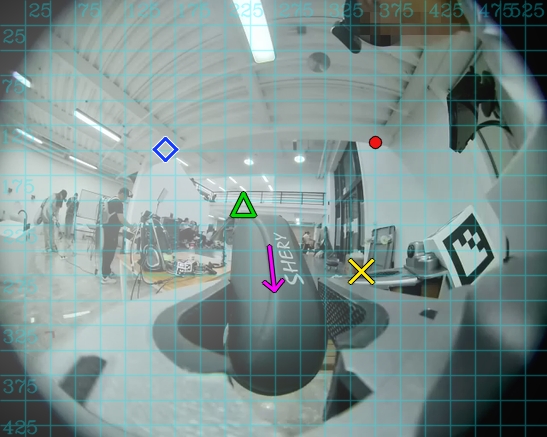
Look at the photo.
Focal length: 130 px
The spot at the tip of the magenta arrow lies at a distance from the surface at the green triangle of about 7.33 m.
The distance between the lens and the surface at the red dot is 1.49 m.
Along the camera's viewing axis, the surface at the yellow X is 2.30 m out.
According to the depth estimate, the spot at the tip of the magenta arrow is 0.09 m from the camera.
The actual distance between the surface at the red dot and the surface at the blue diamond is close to 4.15 m.
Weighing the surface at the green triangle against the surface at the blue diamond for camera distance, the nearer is the surface at the blue diamond.
